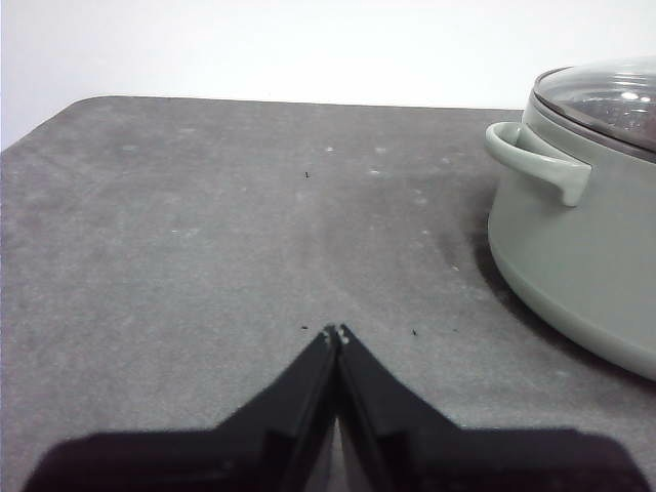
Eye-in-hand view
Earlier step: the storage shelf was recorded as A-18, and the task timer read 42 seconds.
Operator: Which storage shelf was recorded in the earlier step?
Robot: Shelf A-18
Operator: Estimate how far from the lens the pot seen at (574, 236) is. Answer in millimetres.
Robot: 264 millimeters.
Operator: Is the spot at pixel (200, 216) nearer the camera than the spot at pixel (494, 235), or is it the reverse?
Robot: The spot at pixel (494, 235).
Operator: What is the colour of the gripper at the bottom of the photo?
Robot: Black
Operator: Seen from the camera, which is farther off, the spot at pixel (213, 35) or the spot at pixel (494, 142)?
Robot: The spot at pixel (213, 35).
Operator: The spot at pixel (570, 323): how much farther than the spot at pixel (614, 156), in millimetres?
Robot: 43 millimeters.
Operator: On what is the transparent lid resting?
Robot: The transparent lid is resting on the pot.
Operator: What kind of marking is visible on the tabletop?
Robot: Mottling with small dark specks
